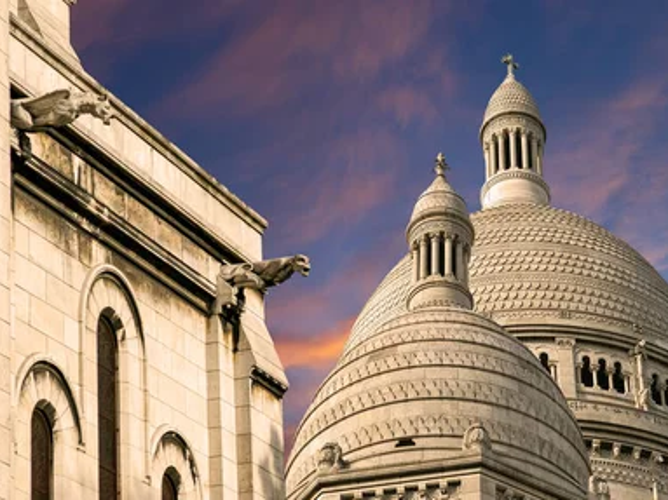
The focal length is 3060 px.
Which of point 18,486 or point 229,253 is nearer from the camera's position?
point 18,486

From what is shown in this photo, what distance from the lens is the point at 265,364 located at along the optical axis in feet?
130

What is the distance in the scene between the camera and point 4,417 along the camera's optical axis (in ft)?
106

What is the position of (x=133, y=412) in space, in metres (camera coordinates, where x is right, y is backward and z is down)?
(-2.37, -36.16, 1.92)

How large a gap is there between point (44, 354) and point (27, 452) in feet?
3.92

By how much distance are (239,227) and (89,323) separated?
16.3ft

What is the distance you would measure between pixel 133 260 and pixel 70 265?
179 centimetres

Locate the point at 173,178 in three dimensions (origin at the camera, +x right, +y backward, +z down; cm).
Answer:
(-202, -3853, -90)

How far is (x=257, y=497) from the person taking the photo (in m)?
38.3

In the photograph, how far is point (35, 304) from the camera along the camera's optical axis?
34.5m

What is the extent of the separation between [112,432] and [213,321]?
11.7 feet

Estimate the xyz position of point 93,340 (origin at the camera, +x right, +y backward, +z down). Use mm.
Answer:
(-2817, -35826, 1062)

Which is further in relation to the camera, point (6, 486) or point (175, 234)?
point (175, 234)

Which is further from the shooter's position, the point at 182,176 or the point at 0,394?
the point at 182,176

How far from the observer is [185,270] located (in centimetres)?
3822

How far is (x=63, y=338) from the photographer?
3499 centimetres

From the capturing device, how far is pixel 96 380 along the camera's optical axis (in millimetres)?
35669

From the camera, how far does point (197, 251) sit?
39.0 m

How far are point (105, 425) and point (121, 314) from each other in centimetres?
158

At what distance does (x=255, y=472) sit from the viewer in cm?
3858

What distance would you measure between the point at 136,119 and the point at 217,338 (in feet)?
10.3
